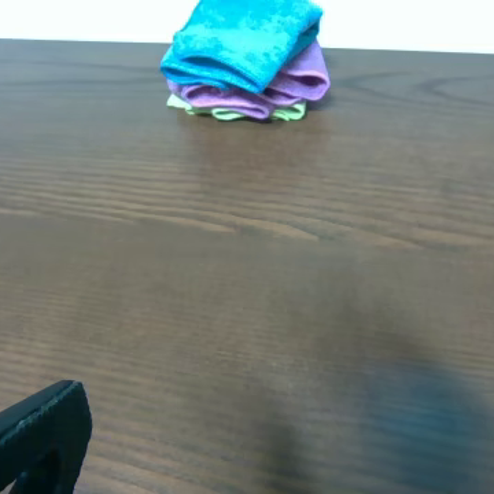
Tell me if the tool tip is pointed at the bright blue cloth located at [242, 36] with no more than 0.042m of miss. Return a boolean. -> False
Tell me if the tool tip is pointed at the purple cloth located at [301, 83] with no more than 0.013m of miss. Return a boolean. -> False
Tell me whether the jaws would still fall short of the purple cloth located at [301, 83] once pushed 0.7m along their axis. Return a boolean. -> False
